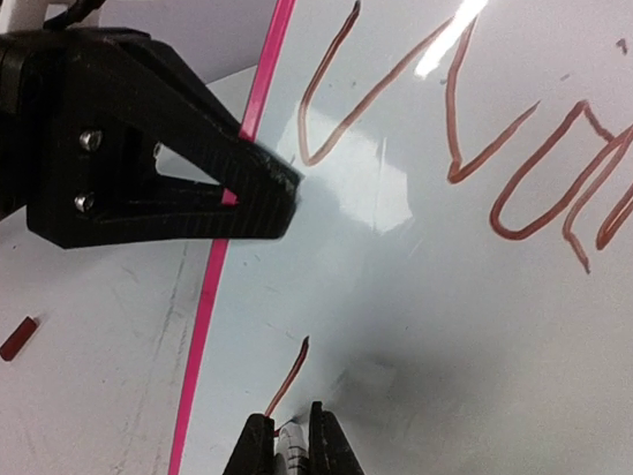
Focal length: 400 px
Input: the depth at the spot at pixel x=507, y=364? Answer in mm.
Output: 110
Input: Tell me how much more distant the short new stroke at x=287, y=377 is than the pen at x=295, y=454. Answer in mm.
Output: 53
Input: Camera-to-spot at pixel x=457, y=149 range? Answer in mm.
Output: 104
Input: What's the straight distance from the short new stroke at x=287, y=377 over to the pen at x=295, y=454? Answer in mm.
Output: 53
Input: Would the spot at pixel x=73, y=258 be more than 600 mm from the camera in this shot? Return a boolean.
Output: false
Input: the depth at the spot at pixel x=106, y=115? Answer in mm.
Output: 99
